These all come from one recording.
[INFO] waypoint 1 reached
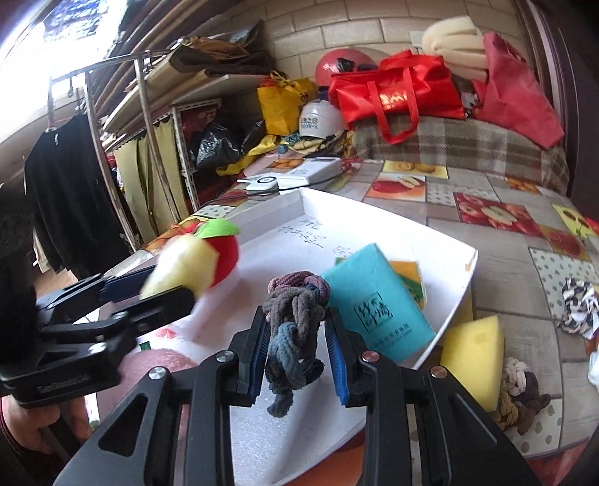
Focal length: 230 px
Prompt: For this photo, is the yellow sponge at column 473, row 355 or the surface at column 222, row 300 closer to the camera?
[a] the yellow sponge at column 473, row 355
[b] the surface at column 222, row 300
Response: a

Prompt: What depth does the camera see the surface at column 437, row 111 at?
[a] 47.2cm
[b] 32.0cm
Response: a

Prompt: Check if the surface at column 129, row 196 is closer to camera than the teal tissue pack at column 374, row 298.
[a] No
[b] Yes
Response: a

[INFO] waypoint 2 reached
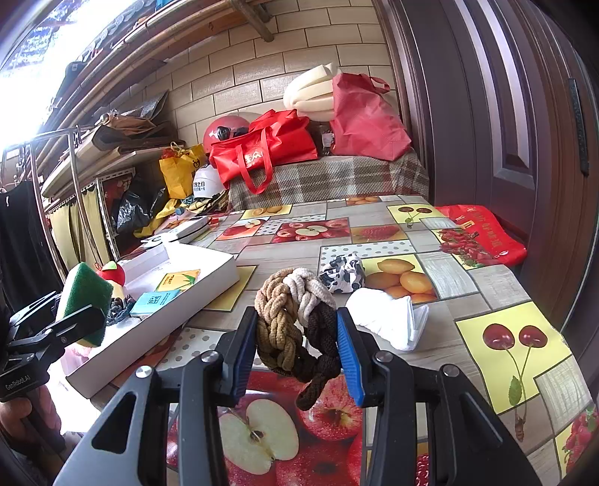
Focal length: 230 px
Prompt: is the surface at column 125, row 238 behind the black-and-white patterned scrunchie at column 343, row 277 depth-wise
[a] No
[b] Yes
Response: b

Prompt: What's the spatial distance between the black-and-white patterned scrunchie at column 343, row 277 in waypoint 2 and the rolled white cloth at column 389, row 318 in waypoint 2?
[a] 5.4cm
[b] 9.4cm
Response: b

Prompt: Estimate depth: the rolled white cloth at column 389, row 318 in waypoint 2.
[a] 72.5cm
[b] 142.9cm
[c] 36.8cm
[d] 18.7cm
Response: d

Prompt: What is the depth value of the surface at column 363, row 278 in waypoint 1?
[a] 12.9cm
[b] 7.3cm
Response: a

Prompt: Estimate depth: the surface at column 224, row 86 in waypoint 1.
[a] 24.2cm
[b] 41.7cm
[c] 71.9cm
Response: c

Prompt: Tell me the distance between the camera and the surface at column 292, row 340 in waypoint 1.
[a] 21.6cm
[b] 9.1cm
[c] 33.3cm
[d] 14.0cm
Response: b

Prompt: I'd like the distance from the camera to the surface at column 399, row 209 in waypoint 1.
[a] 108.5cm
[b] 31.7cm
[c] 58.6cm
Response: b

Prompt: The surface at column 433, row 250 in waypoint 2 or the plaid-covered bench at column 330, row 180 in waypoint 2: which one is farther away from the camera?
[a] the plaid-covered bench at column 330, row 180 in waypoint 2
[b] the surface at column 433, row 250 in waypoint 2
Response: a

